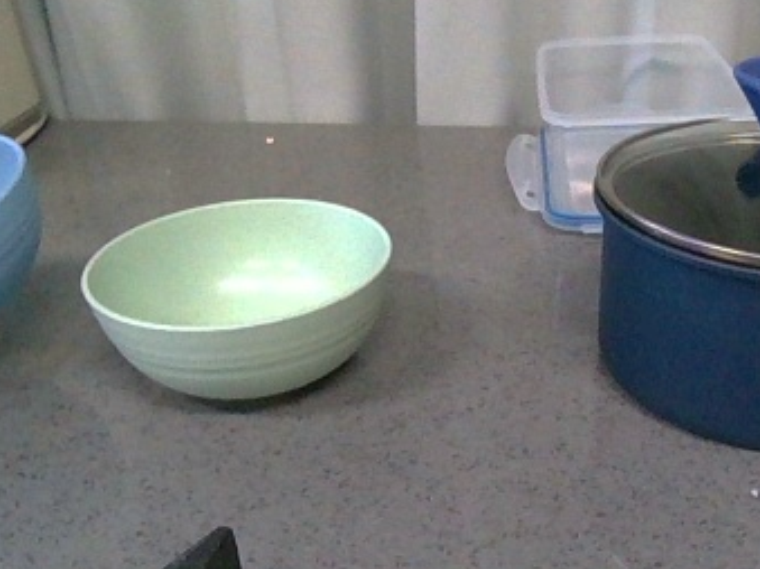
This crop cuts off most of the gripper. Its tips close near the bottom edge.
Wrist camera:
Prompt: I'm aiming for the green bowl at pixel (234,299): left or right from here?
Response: Left.

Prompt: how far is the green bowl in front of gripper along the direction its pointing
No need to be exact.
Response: 0.32 m.

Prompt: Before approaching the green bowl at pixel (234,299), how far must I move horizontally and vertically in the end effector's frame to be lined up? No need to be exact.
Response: Left 0.15 m, down 0.13 m.

